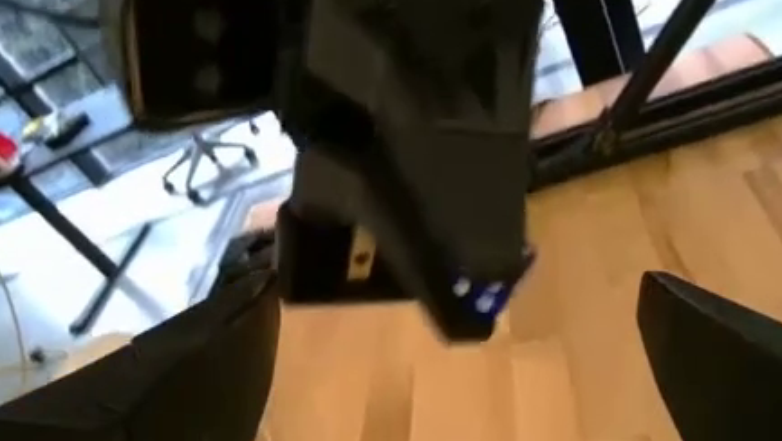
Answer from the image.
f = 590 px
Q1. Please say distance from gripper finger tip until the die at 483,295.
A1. Approximately 3.2 cm

